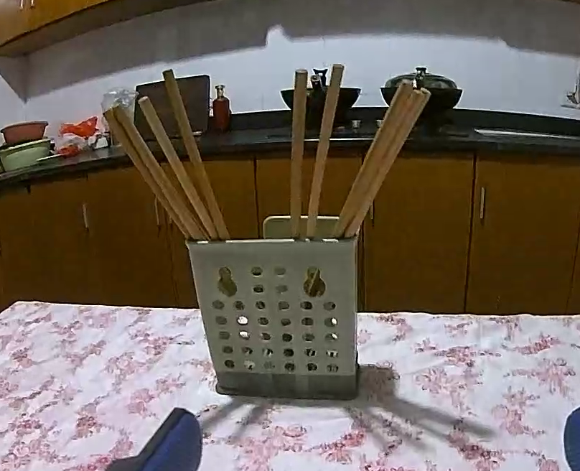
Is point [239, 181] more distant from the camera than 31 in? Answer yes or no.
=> Yes.
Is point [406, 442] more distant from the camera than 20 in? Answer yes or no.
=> No.
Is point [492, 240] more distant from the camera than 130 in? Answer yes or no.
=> No.
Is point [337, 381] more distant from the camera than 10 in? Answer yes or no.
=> Yes.
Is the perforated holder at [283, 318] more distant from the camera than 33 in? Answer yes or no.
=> No.
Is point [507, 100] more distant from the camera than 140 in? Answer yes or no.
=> No.
